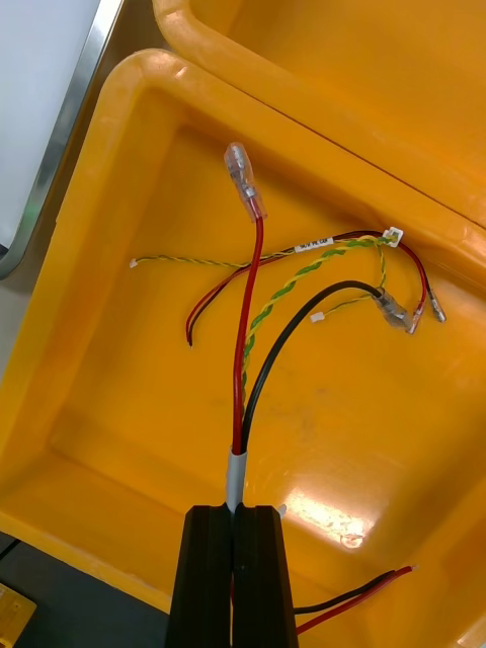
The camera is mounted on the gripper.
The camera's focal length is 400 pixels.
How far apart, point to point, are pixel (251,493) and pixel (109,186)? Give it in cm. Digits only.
24.4
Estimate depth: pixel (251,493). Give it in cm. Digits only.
31.3
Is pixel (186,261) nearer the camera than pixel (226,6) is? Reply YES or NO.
NO
